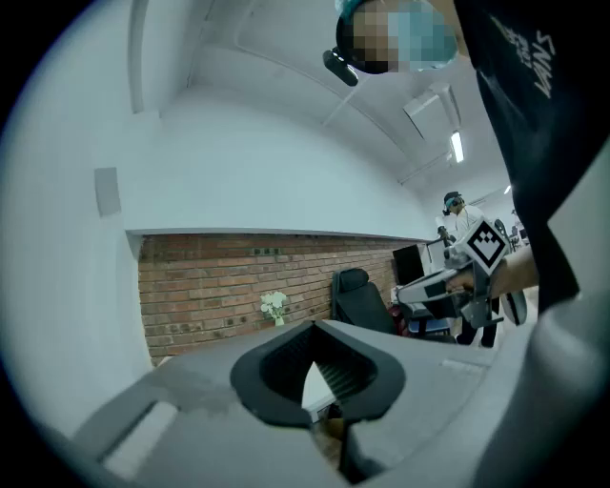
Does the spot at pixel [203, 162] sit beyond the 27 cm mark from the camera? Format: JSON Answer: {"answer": true}
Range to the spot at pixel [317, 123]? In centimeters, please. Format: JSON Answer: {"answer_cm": 143.4}
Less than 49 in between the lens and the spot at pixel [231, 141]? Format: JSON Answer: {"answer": true}
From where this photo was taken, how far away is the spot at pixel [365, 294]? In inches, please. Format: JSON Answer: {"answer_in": 39.8}
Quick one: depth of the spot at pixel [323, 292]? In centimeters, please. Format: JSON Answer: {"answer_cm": 107.3}
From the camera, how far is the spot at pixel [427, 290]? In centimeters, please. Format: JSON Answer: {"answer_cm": 18.2}
